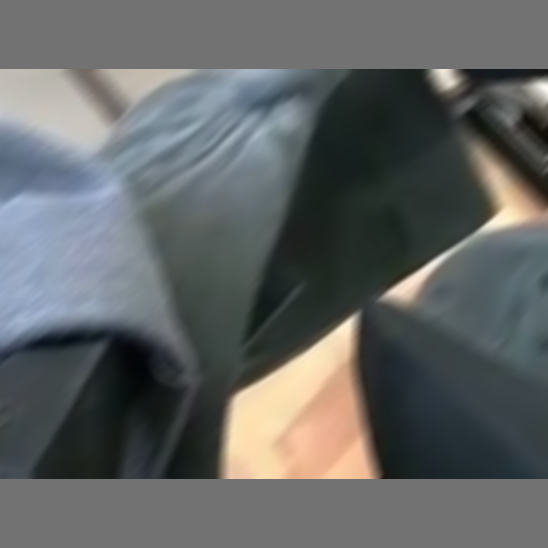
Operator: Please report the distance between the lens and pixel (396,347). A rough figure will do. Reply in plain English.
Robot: I'd say 9cm.
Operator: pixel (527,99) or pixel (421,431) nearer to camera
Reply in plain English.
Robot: That's pixel (421,431).
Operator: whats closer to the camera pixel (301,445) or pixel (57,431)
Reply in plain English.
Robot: Pixel (57,431) is in front.
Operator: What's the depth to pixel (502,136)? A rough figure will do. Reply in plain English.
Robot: Roughly 60cm.
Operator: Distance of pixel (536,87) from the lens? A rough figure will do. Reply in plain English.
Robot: Roughly 68cm from the viewpoint.
